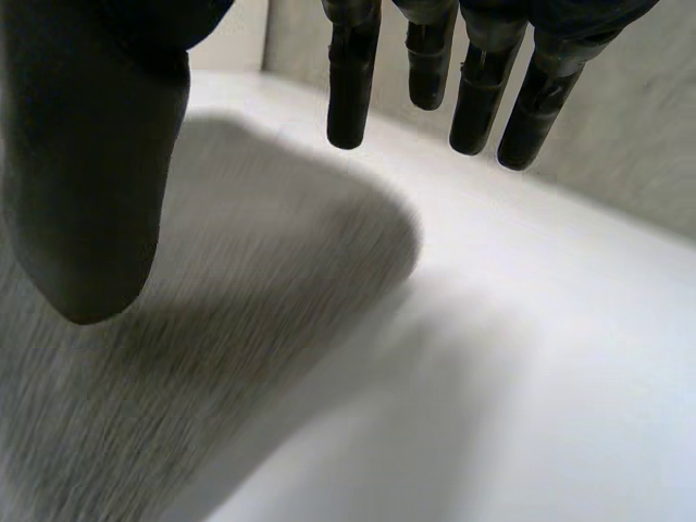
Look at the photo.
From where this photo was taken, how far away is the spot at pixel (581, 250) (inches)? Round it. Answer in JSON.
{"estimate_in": 17}
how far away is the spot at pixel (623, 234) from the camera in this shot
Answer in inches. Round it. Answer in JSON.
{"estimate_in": 19}
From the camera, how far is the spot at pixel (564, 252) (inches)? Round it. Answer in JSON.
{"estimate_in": 16}
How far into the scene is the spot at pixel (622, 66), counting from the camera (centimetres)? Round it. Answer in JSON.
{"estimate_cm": 51}
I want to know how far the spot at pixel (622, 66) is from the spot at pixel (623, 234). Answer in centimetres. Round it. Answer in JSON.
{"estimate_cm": 20}
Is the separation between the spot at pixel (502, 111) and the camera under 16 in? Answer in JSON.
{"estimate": false}
